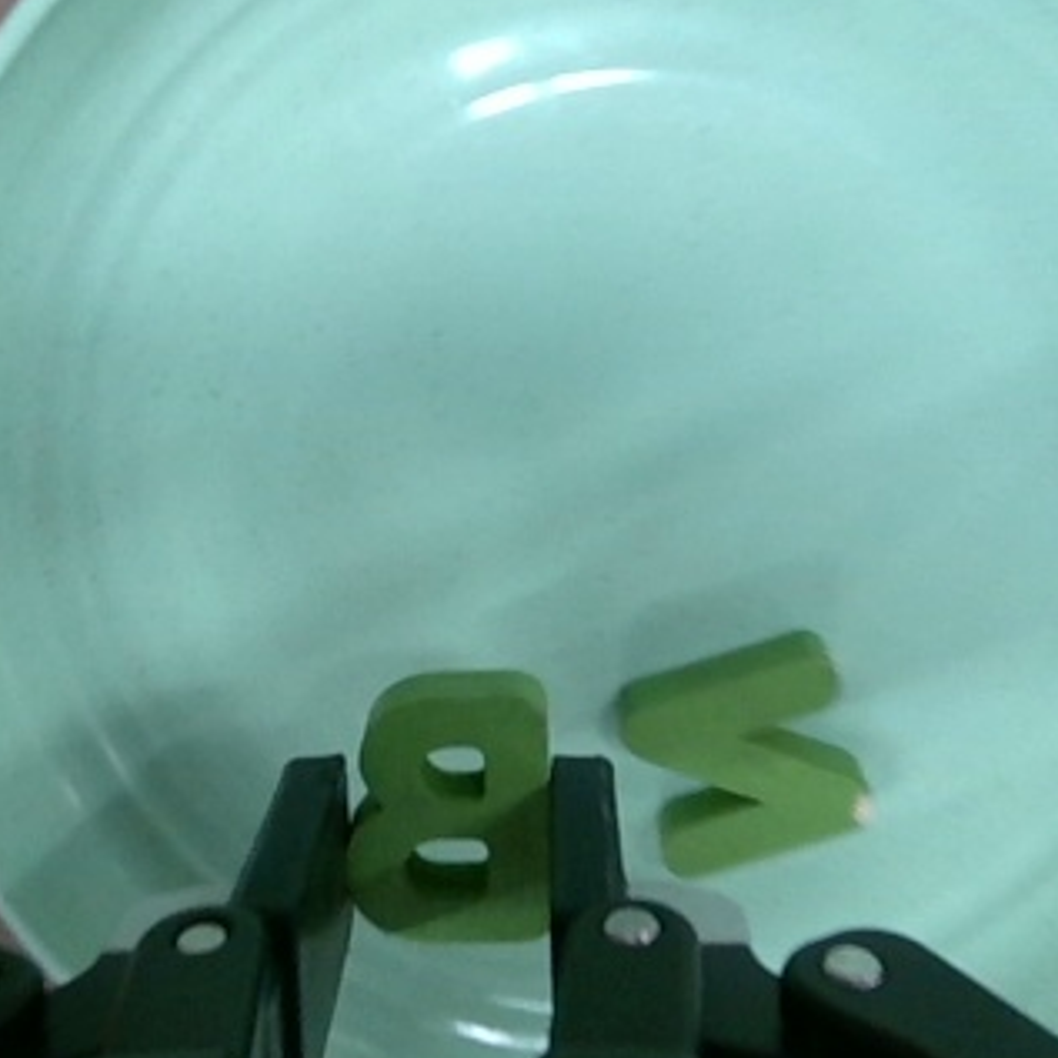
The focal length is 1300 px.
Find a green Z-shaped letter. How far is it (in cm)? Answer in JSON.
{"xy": [742, 752], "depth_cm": 18.6}
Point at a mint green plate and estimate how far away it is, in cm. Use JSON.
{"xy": [622, 221], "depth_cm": 17.5}
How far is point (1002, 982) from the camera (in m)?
0.186
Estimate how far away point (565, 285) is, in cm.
17.7
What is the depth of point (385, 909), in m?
0.152
